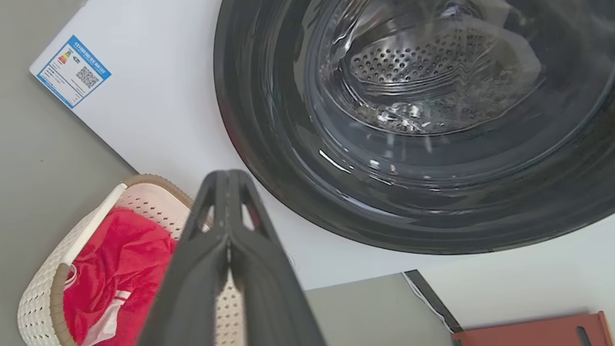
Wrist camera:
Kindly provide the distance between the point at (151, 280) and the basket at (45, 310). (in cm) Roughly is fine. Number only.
14
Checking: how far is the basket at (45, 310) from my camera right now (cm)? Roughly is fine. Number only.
35
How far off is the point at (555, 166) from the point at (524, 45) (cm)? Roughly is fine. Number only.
16
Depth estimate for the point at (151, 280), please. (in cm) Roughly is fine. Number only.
47
